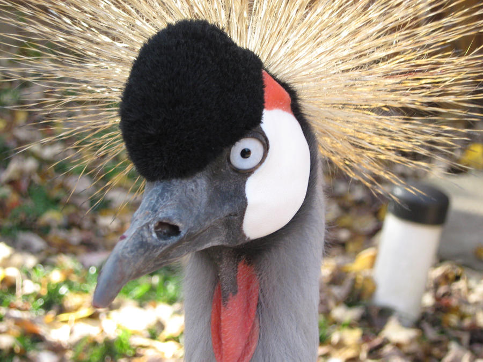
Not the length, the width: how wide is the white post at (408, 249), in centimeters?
9.1 centimeters
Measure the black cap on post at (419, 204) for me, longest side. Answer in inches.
3.5 inches
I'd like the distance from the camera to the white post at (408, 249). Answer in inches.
50.1 inches
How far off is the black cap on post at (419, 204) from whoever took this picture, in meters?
1.231 meters
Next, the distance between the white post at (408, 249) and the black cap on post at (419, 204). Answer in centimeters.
8.4 centimeters
